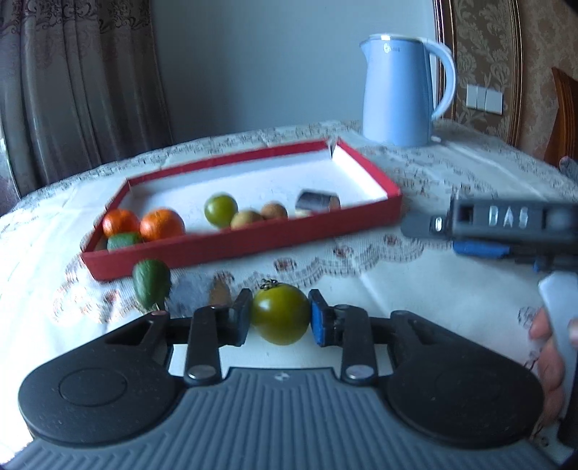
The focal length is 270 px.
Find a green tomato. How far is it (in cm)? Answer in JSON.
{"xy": [281, 309], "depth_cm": 12.7}
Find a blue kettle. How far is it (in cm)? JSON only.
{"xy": [400, 113], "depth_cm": 45.2}
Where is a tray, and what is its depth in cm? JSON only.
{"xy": [259, 176], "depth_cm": 36.9}
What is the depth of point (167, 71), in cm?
105.6
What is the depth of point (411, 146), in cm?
47.9
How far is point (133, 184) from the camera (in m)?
0.349
